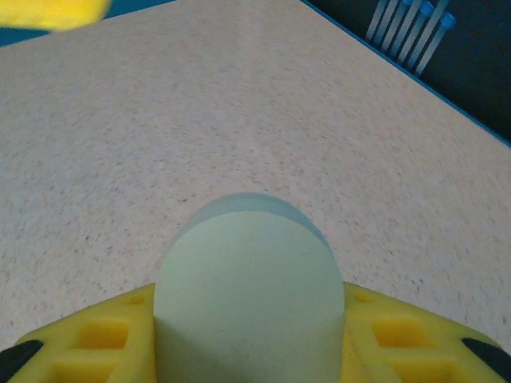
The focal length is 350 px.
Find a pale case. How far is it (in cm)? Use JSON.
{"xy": [252, 285], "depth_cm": 7.0}
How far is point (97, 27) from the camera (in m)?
0.581
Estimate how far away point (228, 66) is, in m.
0.535
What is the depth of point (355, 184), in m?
0.412
